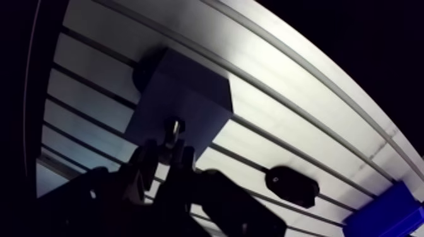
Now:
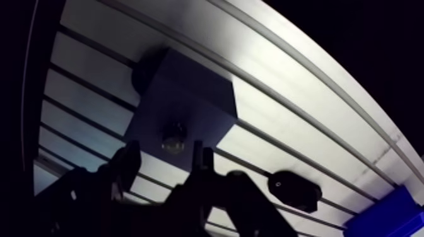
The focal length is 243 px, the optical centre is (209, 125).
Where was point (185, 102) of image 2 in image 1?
[183, 97]
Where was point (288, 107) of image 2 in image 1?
[283, 103]
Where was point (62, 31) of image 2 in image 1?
[64, 32]
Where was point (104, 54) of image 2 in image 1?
[105, 54]
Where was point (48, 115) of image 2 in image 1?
[51, 113]
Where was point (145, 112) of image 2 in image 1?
[145, 109]
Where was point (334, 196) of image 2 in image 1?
[331, 192]
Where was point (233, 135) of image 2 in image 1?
[229, 130]
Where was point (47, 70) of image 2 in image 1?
[50, 70]
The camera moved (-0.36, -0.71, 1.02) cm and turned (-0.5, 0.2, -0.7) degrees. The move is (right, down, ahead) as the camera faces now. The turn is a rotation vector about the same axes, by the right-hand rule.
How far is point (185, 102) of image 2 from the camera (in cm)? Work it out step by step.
Match in image 1: (183, 97)
Lens distortion: small
With the camera's turn undone = (183, 97) rotated by (0.5, -0.2, 0.7) degrees = (182, 95)
Shift in y = 95 - 102 = -7 px, too small to triangulate
Estimated depth: about 18.4 cm
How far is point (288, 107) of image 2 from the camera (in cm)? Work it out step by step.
Match in image 1: (283, 103)
Lens distortion: small
With the camera's turn undone = (283, 103) rotated by (0.5, -0.2, 0.7) degrees = (282, 102)
Shift in x = 282 - 288 = -6 px, too small to triangulate
Estimated depth: about 27.4 cm
